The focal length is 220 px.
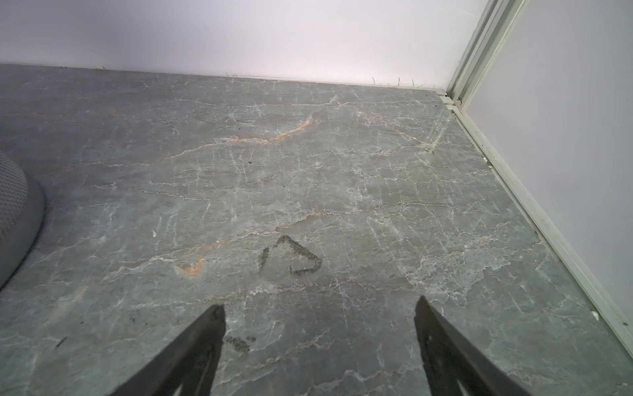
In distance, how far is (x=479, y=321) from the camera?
16.1 cm

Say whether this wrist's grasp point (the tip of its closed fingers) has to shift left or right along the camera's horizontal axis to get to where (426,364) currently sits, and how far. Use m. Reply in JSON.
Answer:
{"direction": "right", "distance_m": 0.042}

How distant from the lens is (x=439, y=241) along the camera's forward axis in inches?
7.85

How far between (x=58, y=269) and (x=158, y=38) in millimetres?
359

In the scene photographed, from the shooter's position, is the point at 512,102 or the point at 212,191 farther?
the point at 512,102

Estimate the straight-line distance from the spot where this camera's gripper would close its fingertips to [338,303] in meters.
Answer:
0.07

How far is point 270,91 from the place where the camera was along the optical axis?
0.34 metres

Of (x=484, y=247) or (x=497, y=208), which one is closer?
(x=484, y=247)

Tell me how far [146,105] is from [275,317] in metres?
0.31

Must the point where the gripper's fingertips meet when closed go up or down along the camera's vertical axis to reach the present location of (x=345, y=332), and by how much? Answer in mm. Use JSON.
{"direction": "down", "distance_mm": 39}

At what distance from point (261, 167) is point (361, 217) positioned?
0.386 ft

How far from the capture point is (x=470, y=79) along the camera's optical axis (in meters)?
0.40

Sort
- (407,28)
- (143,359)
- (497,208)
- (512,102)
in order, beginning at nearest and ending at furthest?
(143,359) → (497,208) → (512,102) → (407,28)

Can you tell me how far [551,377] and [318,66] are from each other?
0.44m

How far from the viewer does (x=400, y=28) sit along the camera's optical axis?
36.8 centimetres

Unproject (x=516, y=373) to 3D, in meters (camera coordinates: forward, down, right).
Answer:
(0.143, 0.110, 0.126)

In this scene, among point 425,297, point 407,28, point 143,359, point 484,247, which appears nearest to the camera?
point 143,359

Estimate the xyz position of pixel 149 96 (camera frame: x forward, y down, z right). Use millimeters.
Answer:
(314, -125, -242)

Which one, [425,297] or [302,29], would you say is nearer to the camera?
[425,297]

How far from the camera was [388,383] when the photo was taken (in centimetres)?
13.5

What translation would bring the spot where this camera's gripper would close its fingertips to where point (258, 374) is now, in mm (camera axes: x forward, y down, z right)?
(39, 53, -36)

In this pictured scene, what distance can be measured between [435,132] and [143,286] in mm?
352

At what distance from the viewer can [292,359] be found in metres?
0.14

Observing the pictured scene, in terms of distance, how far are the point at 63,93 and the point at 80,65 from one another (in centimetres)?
9.9

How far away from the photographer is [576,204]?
0.831 ft

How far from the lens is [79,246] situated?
0.571ft

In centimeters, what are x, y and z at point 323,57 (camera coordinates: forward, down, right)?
(39.3, -22.1, 0.6)
